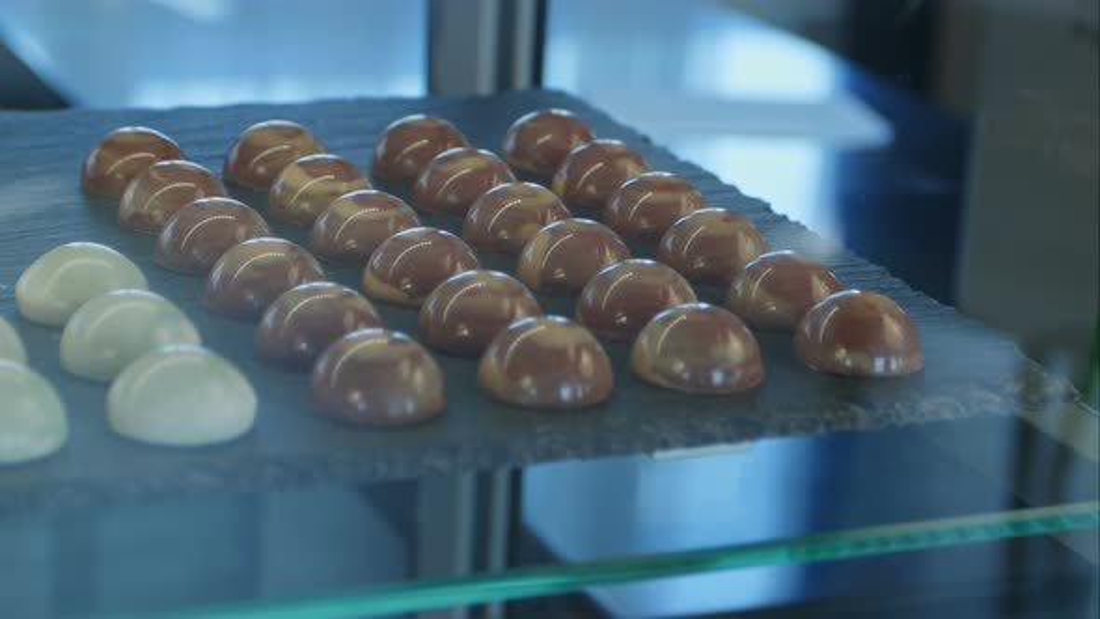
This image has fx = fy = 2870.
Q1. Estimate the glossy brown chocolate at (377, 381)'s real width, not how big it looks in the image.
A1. 1.1 in

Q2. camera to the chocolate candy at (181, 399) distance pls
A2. 23.2 in

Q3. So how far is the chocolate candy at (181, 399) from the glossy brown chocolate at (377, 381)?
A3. 1.7 in

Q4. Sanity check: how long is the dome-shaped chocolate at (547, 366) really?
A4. 1.1 in

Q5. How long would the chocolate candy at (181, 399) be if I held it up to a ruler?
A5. 1.2 in

